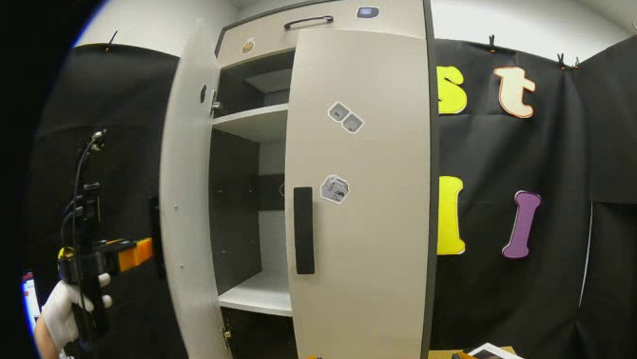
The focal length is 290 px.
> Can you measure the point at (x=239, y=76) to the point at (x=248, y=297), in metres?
0.66 m
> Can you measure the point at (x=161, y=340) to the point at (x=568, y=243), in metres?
1.66 m
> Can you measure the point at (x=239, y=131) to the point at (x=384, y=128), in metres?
0.42 m
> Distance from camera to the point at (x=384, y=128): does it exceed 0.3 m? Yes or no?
yes
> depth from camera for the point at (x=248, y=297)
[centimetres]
65 cm
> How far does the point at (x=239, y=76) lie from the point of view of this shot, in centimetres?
71 cm
